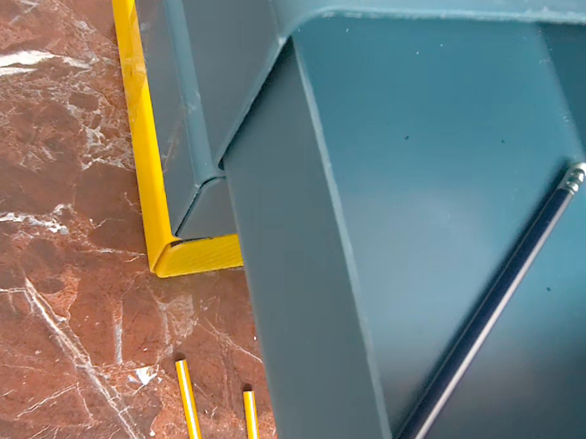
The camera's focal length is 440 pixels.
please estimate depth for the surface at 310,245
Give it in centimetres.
10.7 cm or so.

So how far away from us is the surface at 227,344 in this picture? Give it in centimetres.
Around 28.9 cm.

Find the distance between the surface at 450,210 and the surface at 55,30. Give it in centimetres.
Around 29.7 cm, point to point.

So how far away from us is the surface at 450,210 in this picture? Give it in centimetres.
About 18.9 cm from the camera.

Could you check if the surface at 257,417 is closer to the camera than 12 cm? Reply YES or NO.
NO.

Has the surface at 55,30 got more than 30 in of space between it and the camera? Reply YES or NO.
NO.

